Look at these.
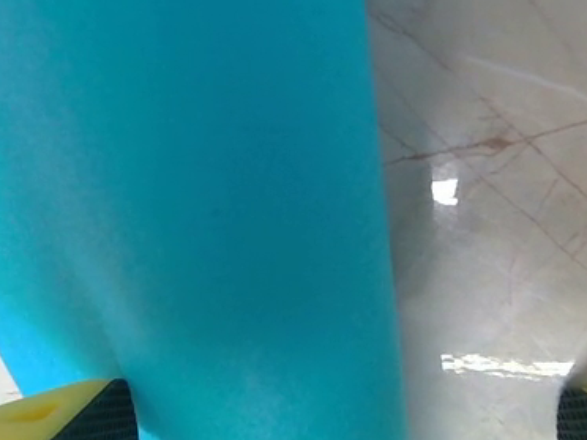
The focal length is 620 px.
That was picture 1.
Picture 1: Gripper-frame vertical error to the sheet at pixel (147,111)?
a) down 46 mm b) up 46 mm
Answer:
b) up 46 mm
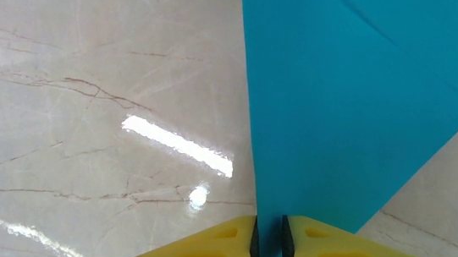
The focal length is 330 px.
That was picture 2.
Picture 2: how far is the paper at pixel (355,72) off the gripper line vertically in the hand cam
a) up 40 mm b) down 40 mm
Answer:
a) up 40 mm
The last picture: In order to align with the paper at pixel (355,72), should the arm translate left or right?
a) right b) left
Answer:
a) right
